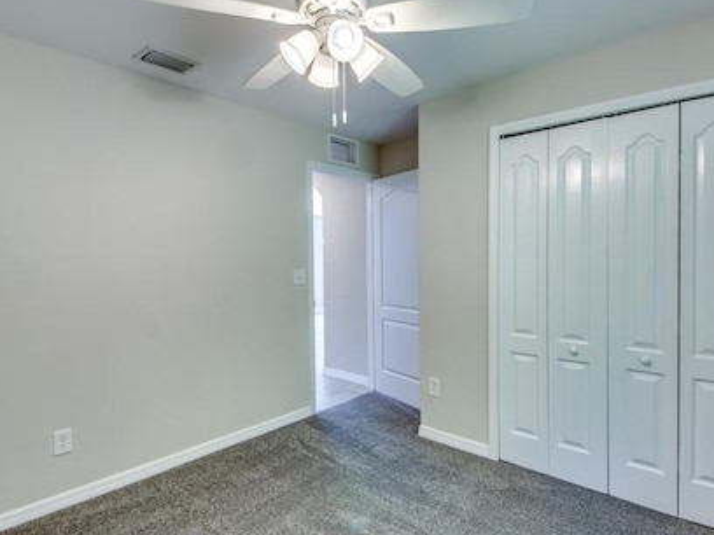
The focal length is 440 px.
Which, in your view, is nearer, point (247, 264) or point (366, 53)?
point (366, 53)

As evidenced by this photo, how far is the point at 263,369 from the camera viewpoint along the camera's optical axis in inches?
128

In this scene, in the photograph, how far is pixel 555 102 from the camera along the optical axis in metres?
2.49

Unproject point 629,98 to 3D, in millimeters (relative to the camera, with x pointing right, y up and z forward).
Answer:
(1355, 842, 2240)

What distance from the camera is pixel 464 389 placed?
292cm

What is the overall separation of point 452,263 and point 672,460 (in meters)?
1.53

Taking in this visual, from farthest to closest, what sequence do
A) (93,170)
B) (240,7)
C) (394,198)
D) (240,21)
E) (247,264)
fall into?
(394,198) → (247,264) → (93,170) → (240,21) → (240,7)

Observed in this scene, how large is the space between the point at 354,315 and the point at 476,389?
6.05ft

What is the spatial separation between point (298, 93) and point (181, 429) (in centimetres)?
227

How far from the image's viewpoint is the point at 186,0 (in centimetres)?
136

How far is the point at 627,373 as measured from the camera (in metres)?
2.31

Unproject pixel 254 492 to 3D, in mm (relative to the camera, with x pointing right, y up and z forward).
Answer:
(-565, -1235, 2423)

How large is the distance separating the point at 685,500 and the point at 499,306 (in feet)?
4.14

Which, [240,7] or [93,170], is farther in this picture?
[93,170]

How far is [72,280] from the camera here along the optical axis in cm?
231

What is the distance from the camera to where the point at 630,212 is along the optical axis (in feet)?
7.42

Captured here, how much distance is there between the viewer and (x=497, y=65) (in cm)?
252

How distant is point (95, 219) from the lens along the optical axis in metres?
2.39

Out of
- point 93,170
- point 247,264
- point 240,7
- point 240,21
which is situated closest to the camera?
point 240,7

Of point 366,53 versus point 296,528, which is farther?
point 296,528

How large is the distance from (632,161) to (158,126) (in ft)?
8.62

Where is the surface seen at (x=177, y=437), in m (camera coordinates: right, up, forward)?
(-1.12, -1.06, 2.74)

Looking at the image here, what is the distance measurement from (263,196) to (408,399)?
2.11m
